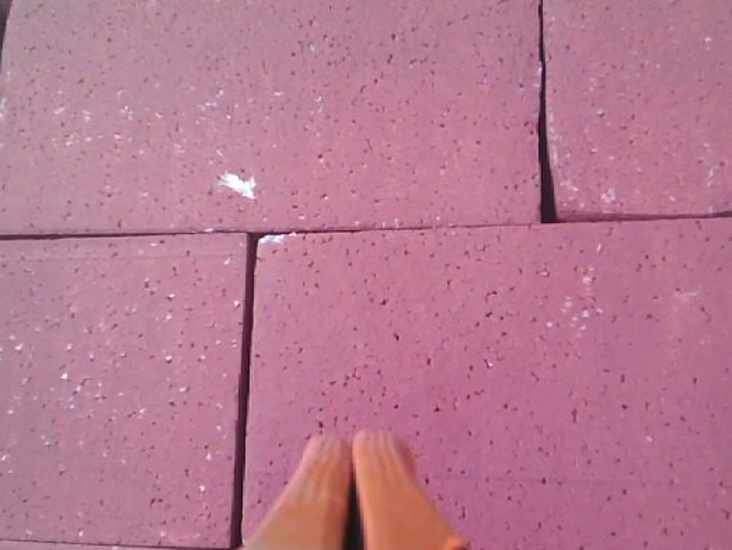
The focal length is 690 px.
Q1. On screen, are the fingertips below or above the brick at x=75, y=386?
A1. Below.

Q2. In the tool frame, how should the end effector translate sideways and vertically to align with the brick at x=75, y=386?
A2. 4.3 inches to the left / 2.2 inches down.

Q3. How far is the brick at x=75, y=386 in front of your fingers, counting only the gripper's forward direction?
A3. 5.7 inches.

